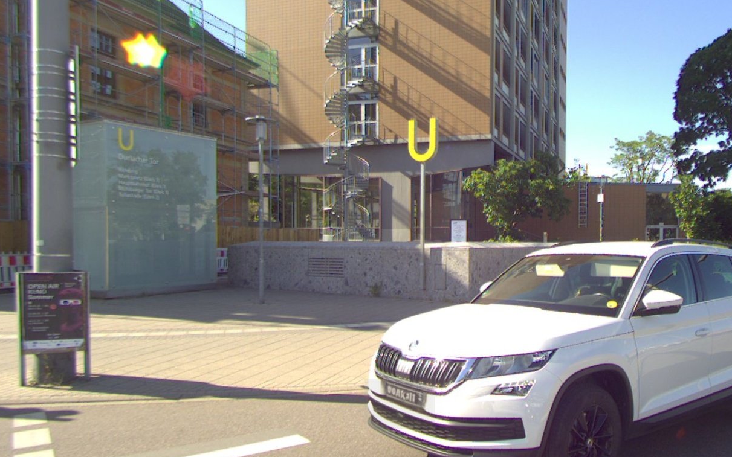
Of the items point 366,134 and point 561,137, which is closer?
point 366,134

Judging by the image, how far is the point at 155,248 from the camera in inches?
639

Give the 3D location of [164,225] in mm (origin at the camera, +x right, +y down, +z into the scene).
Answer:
(-5189, -51, 16456)

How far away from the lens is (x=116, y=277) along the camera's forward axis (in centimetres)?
1526

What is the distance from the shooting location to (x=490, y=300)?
16.3ft

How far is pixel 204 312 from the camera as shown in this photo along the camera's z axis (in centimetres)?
1251

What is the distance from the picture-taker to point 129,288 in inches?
612

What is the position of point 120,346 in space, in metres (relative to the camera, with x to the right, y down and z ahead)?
(-3.53, 1.67, 9.17)

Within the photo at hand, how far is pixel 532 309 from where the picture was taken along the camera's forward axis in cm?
426

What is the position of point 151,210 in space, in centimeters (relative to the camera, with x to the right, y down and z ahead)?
(-540, -42, 1615)

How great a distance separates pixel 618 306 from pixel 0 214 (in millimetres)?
22928

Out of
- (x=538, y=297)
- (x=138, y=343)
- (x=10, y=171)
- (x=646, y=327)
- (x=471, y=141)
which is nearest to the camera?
(x=646, y=327)

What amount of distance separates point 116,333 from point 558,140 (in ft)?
212

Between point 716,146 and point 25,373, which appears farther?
point 716,146

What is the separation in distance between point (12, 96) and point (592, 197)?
31341 mm

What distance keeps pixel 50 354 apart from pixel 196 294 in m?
8.44

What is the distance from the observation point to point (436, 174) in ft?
150

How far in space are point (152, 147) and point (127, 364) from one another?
9.24 m

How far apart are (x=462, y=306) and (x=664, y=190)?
37.8m

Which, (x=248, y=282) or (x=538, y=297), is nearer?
(x=538, y=297)

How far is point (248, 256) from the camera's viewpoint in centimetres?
1838

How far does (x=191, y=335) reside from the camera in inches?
395

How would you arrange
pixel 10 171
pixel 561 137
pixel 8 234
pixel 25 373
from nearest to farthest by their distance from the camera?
pixel 25 373 → pixel 8 234 → pixel 10 171 → pixel 561 137
